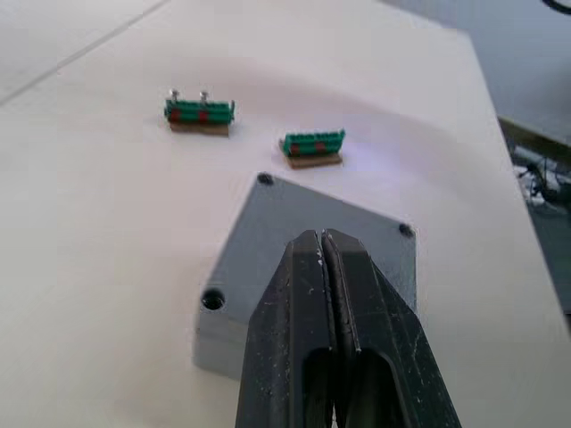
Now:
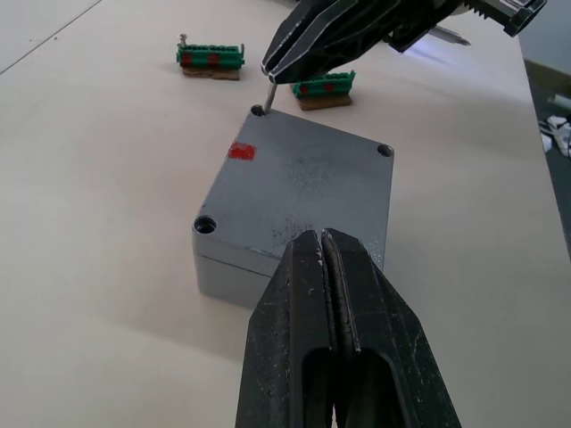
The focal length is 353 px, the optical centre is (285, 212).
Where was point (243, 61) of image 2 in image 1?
[232, 118]
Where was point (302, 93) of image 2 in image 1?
[292, 151]
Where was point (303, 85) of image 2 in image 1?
[294, 143]
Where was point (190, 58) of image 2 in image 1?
[179, 113]
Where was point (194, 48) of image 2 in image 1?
[183, 104]
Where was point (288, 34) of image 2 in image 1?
moved
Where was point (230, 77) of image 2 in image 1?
[219, 132]
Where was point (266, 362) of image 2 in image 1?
on the gripper
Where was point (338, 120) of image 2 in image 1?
[329, 179]
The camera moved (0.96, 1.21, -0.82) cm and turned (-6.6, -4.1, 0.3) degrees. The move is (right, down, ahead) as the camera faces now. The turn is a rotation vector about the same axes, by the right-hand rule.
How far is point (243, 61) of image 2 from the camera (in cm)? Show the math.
Match in image 1: (232, 118)
Lens distortion: small
Corrected for the turn = (232, 118) rotated by (6.6, 4.1, -0.3) degrees = (255, 74)
Parallax in y = 74 - 61 = 13 px
Pixels from centre = 74 - 212 = -138 px
Depth = (focal length * move down - pixels from centre * move ahead) / parallax = (353 * 1.21 - (-138) * (-0.82)) / 13 = (427.13 - 113.16) / 13 = 313.97 / 13 = 24.2 cm
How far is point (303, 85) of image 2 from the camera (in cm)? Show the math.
Match in image 1: (294, 143)
Lens distortion: small
Corrected for the turn = (294, 143) rotated by (6.6, 4.1, -0.3) degrees = (320, 99)
Parallax in x = 320 - 303 = 17 px
Pixels from centre = 320 - 285 = 35 px
Depth = (focal length * move right - pixels from centre * move ahead) / parallax = (353 * 0.96 - 35 * (-0.82)) / 17 = (338.88 - (-28.7)) / 17 = 367.58 / 17 = 21.6 cm
